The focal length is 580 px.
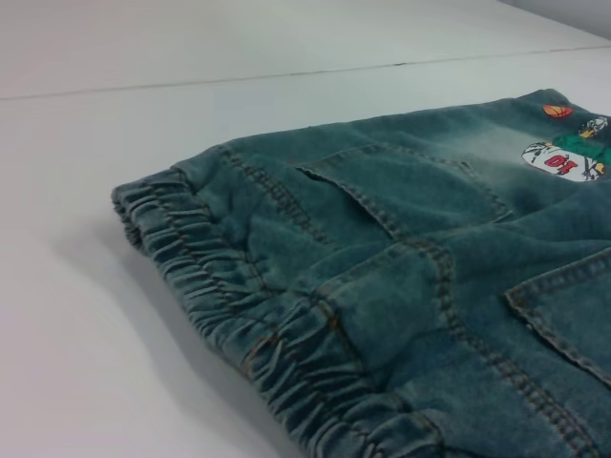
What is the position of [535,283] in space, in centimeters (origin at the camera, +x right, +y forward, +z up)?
(12.7, 31.5, -2.8)

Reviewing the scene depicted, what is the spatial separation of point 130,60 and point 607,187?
42.1 cm

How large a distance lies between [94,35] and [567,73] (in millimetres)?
554

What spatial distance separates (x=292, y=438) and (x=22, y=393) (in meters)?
0.11

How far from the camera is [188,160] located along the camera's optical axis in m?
0.36

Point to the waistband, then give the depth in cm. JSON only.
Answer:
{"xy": [238, 315], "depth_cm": 26.9}

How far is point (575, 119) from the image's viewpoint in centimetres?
56.4

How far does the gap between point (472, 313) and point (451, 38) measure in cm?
59.9

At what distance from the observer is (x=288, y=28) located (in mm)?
730

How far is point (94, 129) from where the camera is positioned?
425 millimetres

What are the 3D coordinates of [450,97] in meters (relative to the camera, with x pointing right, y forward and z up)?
(0.153, 0.592, 0.137)

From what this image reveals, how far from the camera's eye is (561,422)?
243mm

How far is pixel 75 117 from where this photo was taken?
435mm

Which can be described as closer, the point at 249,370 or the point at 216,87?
the point at 249,370

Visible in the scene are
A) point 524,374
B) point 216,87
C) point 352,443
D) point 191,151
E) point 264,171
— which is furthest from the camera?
point 216,87

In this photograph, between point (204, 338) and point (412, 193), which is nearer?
point (204, 338)

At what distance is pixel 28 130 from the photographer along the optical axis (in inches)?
16.10

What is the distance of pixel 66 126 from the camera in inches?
16.58
